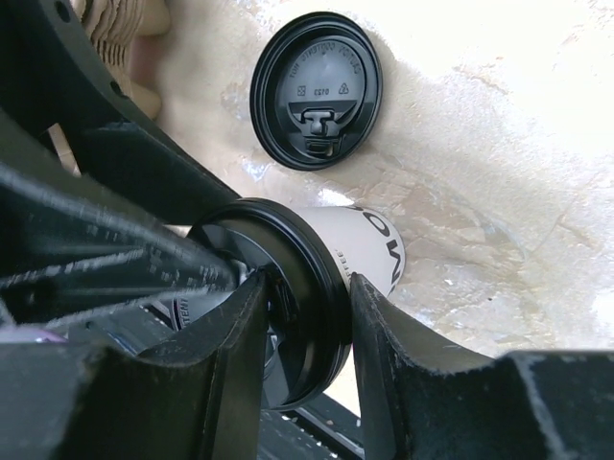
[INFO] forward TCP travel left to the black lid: 14 cm
